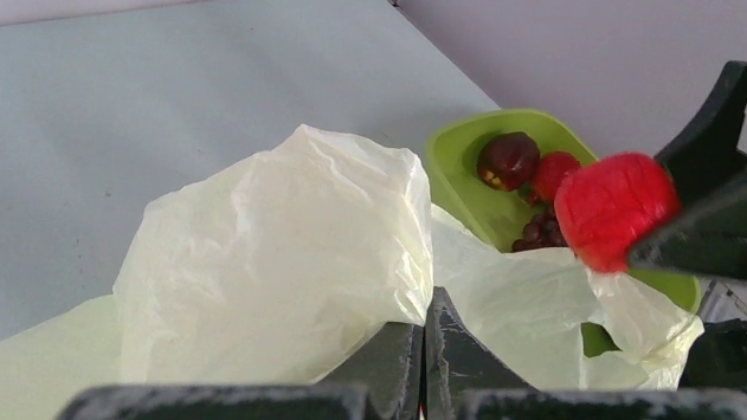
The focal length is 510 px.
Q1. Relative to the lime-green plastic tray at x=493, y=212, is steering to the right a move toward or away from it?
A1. Toward.

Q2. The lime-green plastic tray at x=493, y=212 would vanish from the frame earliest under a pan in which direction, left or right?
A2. Left.

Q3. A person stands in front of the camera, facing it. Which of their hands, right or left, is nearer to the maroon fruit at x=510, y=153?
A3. Left.

